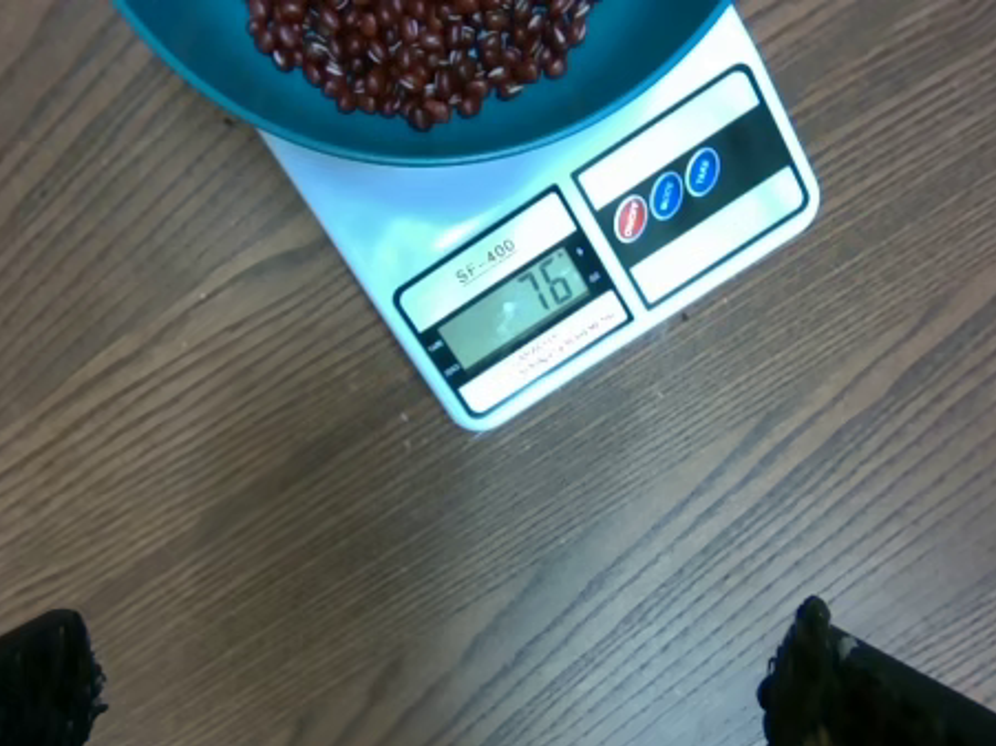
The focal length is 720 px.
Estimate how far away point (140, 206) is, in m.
0.26
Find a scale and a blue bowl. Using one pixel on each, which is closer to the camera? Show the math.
Scale: at (528, 254), depth ≈ 24.8 cm
Blue bowl: at (643, 34), depth ≈ 19.2 cm
Depths: 19.2 < 24.8
Answer: blue bowl
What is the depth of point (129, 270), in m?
0.27
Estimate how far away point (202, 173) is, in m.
0.26
